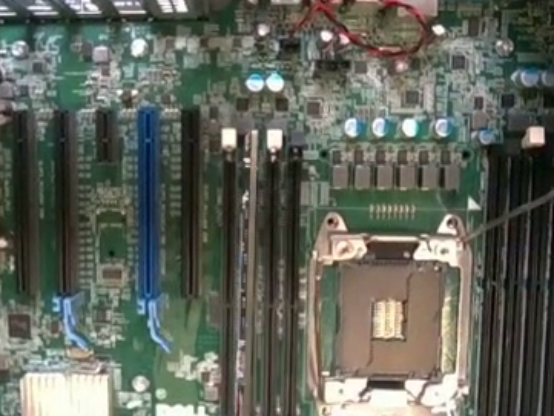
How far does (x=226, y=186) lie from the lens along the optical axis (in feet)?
0.947

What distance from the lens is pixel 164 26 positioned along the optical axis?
0.938 ft

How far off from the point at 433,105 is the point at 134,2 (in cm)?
14.7

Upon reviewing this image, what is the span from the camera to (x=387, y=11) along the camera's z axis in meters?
0.277

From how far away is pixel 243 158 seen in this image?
291 mm

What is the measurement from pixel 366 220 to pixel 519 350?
0.098 meters

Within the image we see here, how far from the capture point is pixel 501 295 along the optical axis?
30.6 cm

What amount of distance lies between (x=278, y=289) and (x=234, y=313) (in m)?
0.025

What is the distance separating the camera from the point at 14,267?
0.924 feet

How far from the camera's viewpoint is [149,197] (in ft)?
0.934

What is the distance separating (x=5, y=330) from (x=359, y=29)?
0.752ft

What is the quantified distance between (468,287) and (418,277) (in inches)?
0.98

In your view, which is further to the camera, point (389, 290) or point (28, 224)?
point (389, 290)

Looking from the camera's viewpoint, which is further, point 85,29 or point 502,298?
point 502,298

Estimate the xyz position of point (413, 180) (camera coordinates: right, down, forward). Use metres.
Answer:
(0.063, -0.013, 0.295)

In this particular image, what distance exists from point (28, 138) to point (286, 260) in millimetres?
137

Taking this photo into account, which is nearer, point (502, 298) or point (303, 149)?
point (303, 149)

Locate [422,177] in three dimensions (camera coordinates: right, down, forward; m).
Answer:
(0.067, -0.014, 0.294)

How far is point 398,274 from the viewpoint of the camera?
302 mm

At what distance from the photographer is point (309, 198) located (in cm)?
29.7

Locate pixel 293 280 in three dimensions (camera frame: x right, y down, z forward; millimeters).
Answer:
(8, 35, 297)
